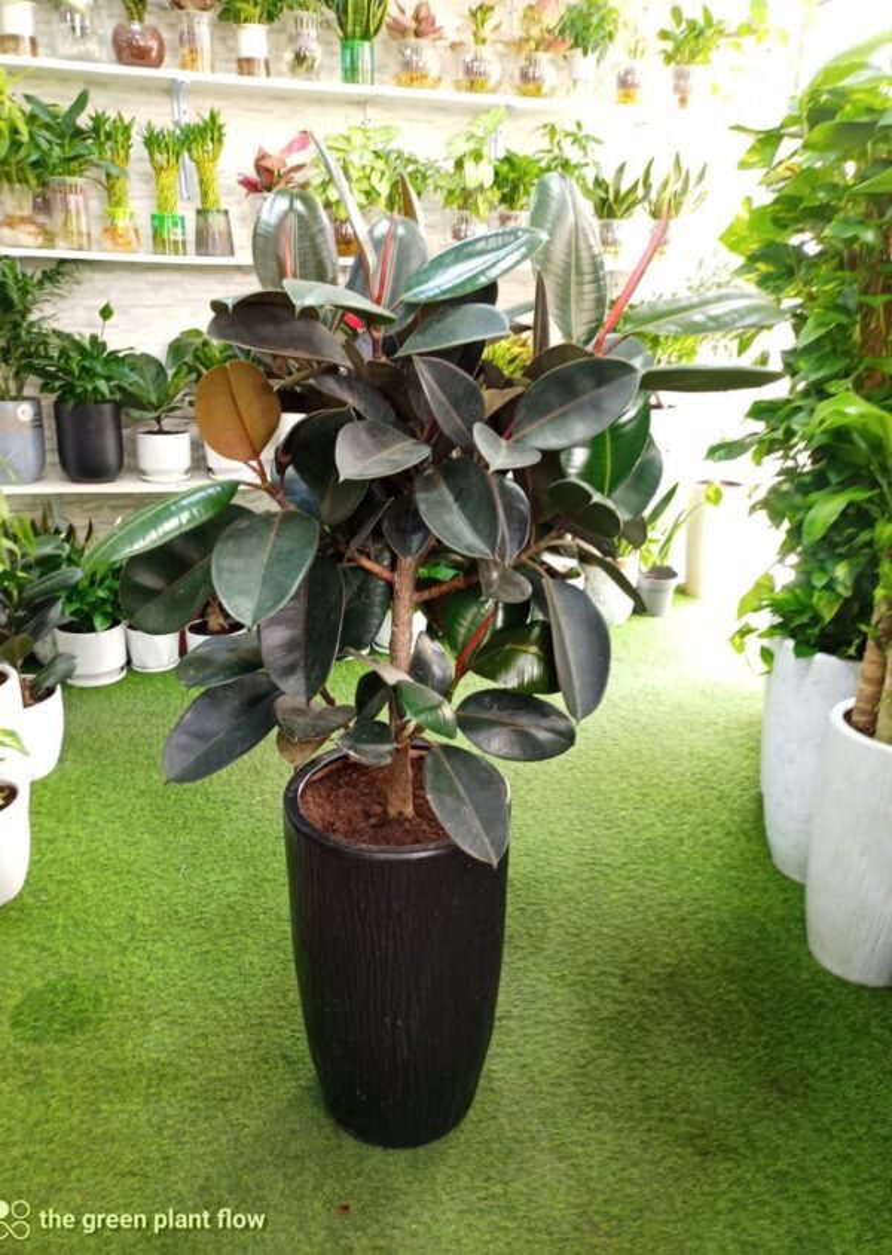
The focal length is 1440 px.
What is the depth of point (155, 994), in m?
2.427
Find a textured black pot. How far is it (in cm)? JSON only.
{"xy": [393, 974], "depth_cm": 197.1}
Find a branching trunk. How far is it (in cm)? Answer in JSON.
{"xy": [402, 659], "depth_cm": 197.5}
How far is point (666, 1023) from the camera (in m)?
2.378
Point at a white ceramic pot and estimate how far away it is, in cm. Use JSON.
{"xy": [797, 745], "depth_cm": 275.0}
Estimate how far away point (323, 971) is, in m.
2.017
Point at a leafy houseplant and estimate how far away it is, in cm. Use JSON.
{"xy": [400, 546], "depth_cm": 184.8}
